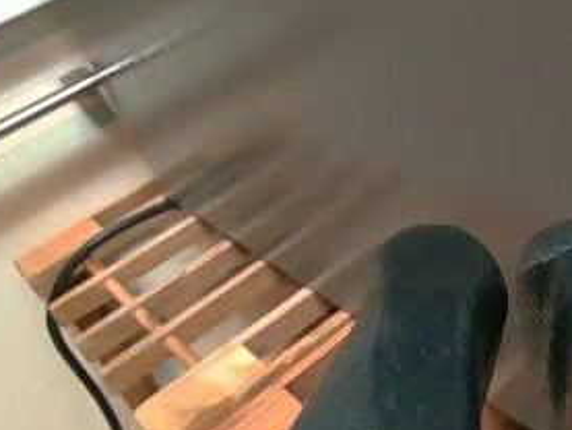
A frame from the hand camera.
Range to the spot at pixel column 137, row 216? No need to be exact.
roughly 54 centimetres
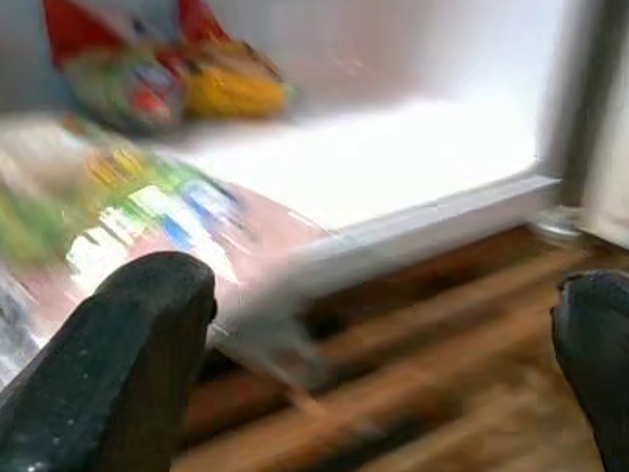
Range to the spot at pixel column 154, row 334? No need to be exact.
roughly 7 centimetres
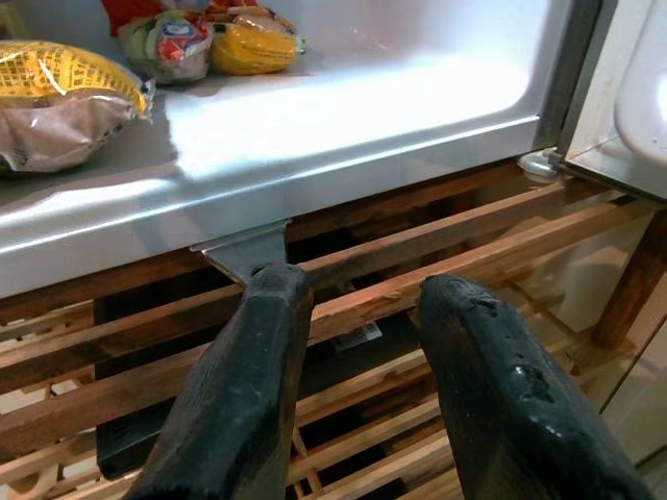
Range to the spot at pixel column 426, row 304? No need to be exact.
roughly 9 centimetres
